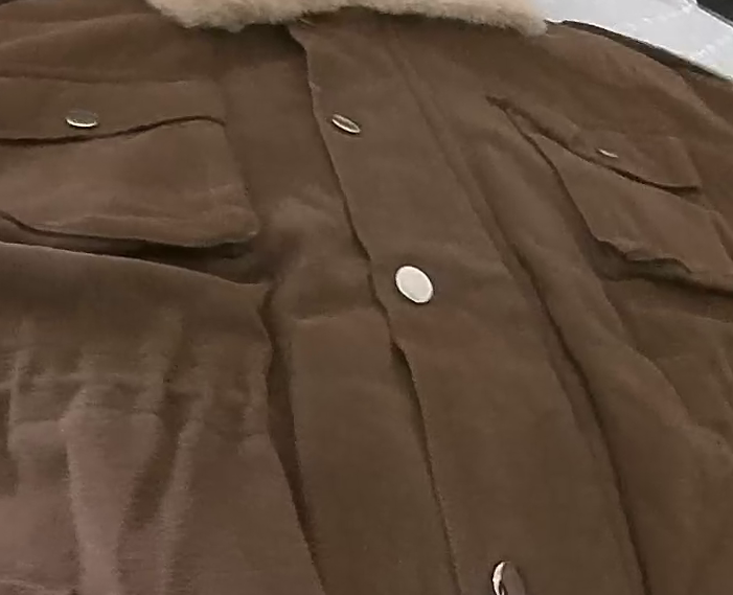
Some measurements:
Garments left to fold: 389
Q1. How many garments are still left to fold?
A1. 389 garments

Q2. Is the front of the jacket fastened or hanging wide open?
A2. The front of the jacket is fastened closed.

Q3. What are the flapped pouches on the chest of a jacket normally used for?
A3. Holding small personal items

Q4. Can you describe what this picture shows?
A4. A brown jacket with a fluffy cream collar, two flapped chest pockets and shiny metal buttons is seen close up.

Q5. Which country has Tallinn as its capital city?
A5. Tallinn is the capital of Estonia.

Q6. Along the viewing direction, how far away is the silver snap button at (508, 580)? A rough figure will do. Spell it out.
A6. Seventeen centimetres

